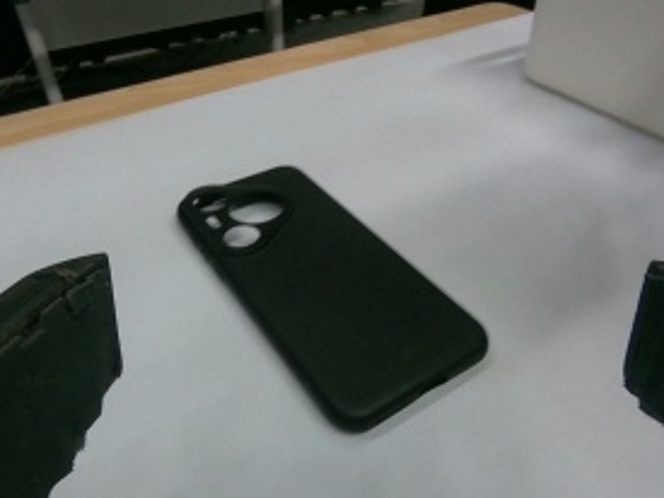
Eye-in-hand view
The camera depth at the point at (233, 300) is 24.2 cm.
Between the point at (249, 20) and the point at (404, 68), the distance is 187.4 cm.
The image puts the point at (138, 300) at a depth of 24.1 cm.
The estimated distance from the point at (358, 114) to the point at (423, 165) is 7.8 cm.
